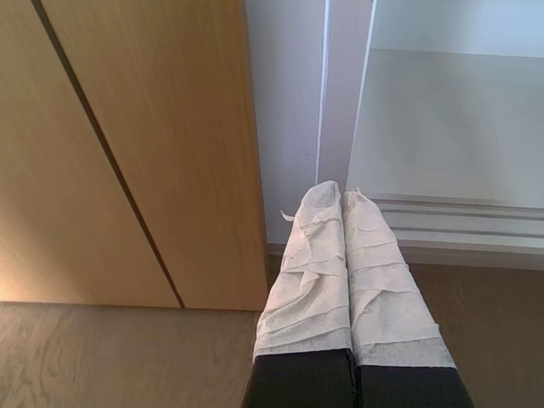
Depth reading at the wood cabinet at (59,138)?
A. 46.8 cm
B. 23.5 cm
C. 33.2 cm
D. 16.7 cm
A. 46.8 cm
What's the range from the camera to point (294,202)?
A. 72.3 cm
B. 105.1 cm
A. 72.3 cm
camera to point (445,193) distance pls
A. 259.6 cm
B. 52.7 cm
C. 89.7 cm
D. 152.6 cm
C. 89.7 cm
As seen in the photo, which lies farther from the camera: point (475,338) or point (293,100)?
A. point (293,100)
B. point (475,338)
B. point (475,338)
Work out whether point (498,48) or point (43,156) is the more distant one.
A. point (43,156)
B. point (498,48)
B. point (498,48)
